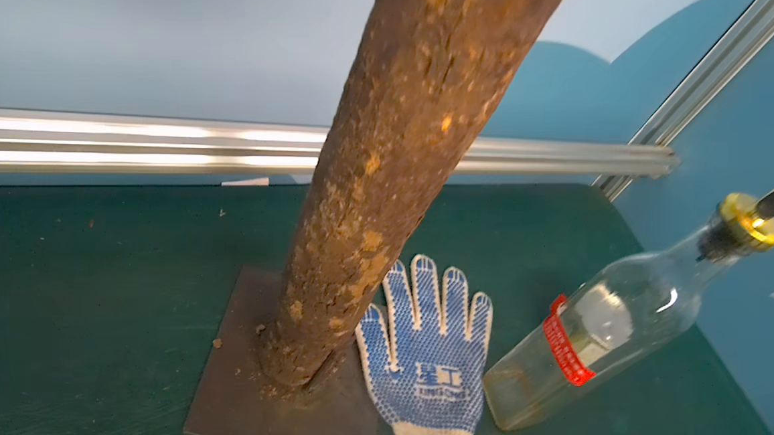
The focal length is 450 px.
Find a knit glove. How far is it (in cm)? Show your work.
Location: (423, 359)
Opposite edges: (363, 369), (482, 377)
Size in pixels = sqrt((482 - 363)^2 + (377 - 369)^2) = 119 px
Physical size ≈ 11.1 cm
Distance = focal length * physical size / size in pixels = 450 * 11.1 / 119 = 42.0 cm
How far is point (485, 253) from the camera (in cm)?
52.3
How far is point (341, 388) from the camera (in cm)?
37.0
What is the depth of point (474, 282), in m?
0.492
